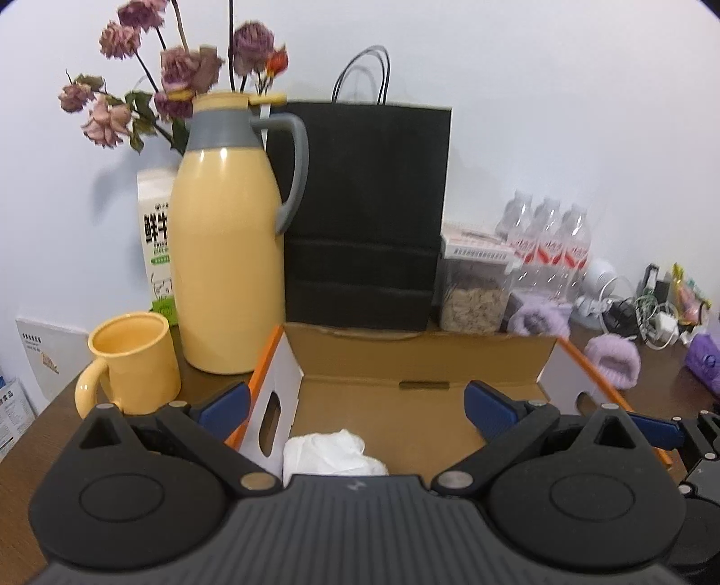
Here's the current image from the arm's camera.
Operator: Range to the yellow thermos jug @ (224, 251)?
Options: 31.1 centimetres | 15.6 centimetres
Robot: 31.1 centimetres
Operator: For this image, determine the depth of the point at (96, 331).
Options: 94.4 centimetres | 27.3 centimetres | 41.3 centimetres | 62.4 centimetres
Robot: 27.3 centimetres
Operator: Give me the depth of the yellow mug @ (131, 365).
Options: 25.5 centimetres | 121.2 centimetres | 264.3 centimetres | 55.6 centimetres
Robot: 25.5 centimetres
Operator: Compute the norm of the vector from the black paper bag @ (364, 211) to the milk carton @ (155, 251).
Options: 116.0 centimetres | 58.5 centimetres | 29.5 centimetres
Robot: 29.5 centimetres
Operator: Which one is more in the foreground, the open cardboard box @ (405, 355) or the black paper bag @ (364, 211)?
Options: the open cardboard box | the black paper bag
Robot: the open cardboard box
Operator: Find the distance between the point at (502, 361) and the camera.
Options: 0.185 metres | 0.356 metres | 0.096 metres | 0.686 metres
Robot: 0.356 metres
